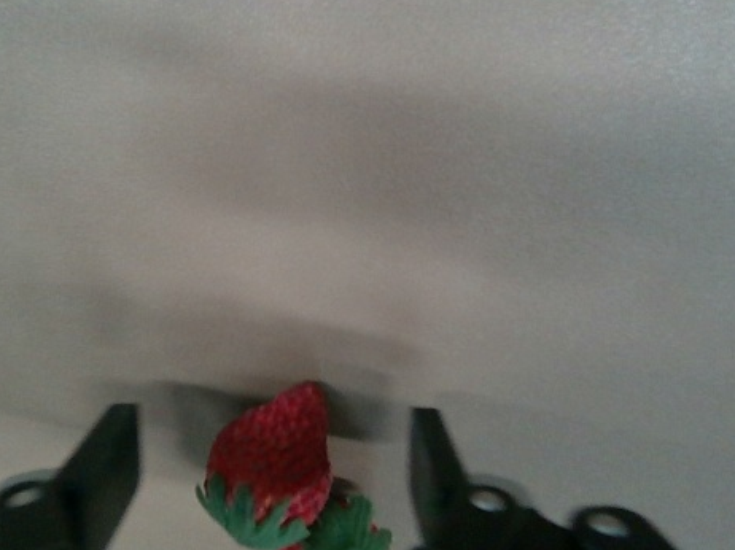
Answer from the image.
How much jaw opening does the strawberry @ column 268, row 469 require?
around 0.031 meters

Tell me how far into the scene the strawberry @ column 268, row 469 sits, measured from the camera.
around 0.143 meters

